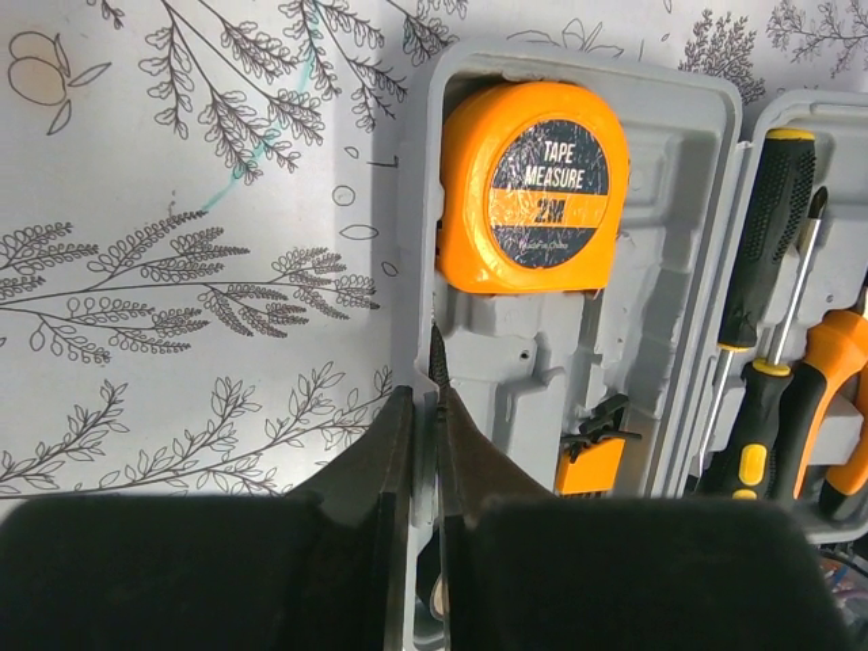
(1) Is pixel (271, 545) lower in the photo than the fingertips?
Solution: Yes.
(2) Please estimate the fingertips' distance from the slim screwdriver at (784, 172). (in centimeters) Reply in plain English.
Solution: The slim screwdriver at (784, 172) lies roughly 16.3 cm from the fingertips.
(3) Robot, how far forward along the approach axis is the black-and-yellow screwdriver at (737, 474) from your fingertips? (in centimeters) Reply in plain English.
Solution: For the fingertips to be even with the black-and-yellow screwdriver at (737, 474), the arm must advance 2.0 cm.
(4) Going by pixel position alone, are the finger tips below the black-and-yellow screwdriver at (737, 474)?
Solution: No.
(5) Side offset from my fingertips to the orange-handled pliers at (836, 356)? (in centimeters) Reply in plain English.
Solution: I need to move sideways to line up with the orange-handled pliers at (836, 356), and the move is 17.6 cm to the right.
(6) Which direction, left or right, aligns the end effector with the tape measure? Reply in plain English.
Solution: To bring the tool in line with the tape measure, nudge it right.
